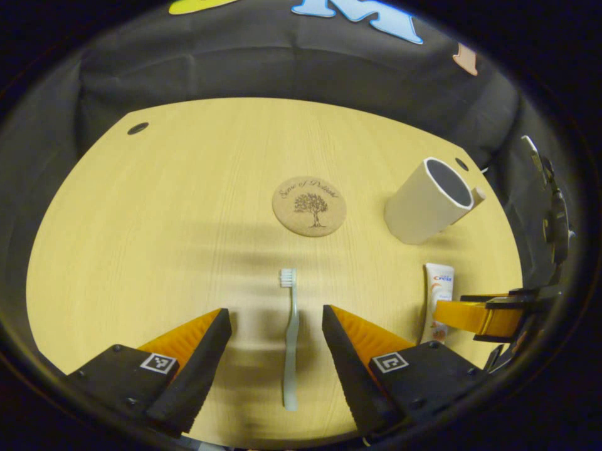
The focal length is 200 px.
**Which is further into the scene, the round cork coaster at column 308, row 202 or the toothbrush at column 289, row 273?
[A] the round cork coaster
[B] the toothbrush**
[A] the round cork coaster

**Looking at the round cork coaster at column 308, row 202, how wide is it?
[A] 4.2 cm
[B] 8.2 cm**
[B] 8.2 cm

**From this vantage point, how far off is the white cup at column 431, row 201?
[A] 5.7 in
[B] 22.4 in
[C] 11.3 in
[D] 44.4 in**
[A] 5.7 in

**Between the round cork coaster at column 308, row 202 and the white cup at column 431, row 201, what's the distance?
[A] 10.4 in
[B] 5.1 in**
[B] 5.1 in

